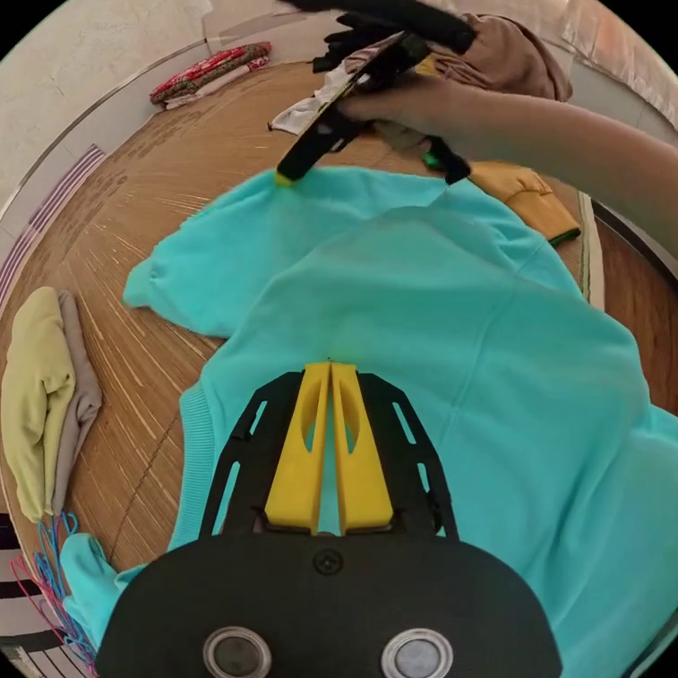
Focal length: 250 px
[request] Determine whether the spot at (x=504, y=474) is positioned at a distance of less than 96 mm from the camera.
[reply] No
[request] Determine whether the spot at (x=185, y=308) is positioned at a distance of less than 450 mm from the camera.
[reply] Yes
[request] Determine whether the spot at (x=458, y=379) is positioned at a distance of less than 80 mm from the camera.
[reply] No
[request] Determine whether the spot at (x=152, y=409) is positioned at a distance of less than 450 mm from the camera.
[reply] Yes
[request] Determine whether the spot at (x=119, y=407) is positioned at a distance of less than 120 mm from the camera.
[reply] No
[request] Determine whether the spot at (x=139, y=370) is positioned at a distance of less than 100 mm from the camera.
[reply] No
